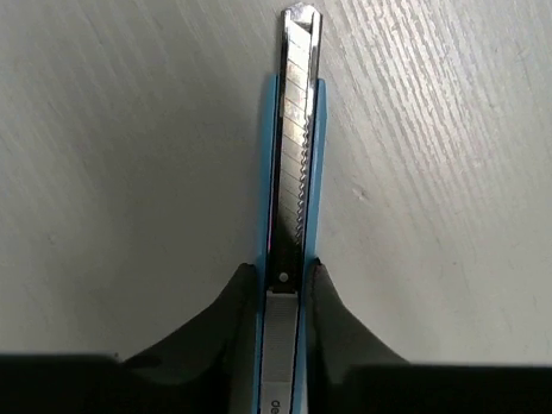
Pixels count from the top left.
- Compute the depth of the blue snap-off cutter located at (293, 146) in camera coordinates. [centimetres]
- From where the picture was taken, the blue snap-off cutter located at (293, 146) is about 14 centimetres away.
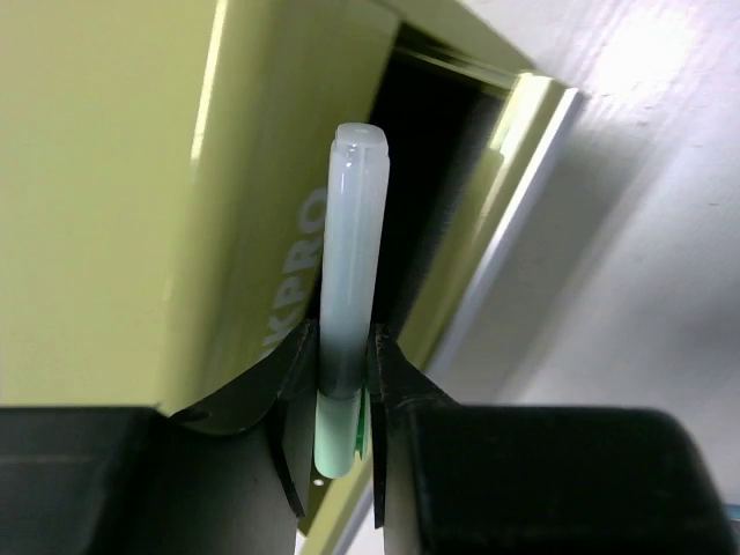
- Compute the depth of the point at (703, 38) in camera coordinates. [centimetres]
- From where the picture was taken, the point at (703, 38) is about 21 centimetres away.
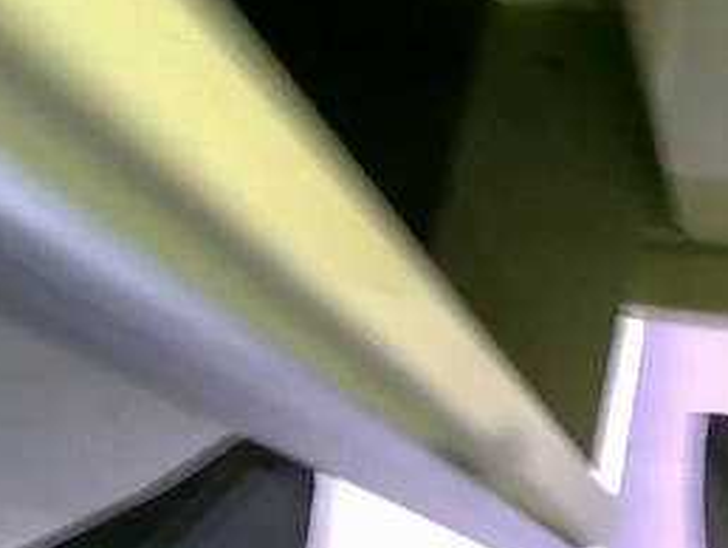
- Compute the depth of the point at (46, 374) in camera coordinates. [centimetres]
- From where the picture was taken, the point at (46, 374) is about 19 centimetres away.
